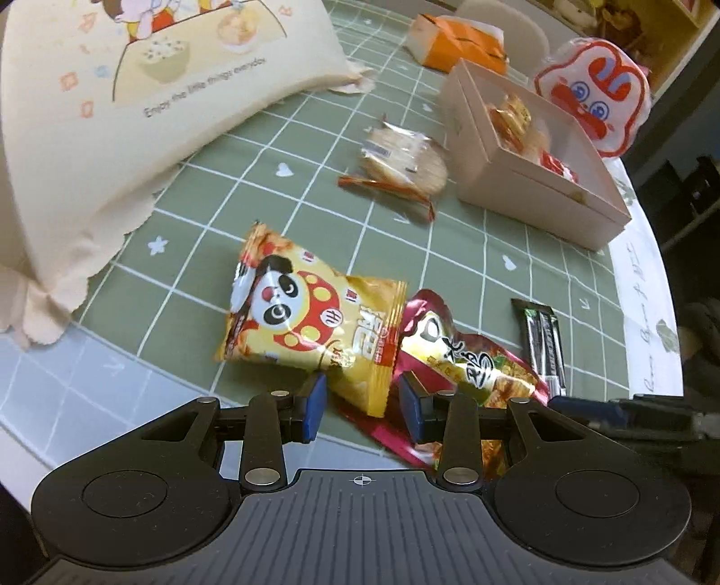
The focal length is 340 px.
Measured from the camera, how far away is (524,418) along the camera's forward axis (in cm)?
8.0

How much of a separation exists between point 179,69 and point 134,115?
0.049 m

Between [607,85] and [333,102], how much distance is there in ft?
1.553

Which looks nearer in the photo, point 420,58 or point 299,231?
point 299,231

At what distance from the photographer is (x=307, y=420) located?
0.320 feet

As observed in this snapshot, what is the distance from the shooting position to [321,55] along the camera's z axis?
0.277m

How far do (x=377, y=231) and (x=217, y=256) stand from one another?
4.47 inches

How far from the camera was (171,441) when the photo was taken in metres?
0.074

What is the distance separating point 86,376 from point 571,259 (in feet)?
1.393

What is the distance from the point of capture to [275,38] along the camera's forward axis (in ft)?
0.741

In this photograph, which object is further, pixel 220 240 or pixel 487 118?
pixel 487 118

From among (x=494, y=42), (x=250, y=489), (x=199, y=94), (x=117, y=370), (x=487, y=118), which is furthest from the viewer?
(x=494, y=42)

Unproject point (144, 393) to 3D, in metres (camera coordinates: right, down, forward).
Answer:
(-0.120, 0.052, 0.153)

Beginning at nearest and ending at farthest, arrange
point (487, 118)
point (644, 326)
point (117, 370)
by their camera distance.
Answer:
point (117, 370) → point (487, 118) → point (644, 326)

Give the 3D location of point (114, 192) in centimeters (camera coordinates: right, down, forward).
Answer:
(-16.4, -7.0, 17.3)

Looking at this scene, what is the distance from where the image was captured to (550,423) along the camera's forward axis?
0.251ft

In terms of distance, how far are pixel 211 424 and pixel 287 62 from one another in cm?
30.3

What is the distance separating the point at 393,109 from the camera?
0.329 metres

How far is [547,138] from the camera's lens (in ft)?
1.133

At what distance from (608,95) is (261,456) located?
0.657 m

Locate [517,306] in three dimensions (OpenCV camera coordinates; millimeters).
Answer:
(123, 7, 245)

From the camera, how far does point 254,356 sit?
0.158m

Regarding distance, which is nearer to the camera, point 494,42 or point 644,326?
point 644,326
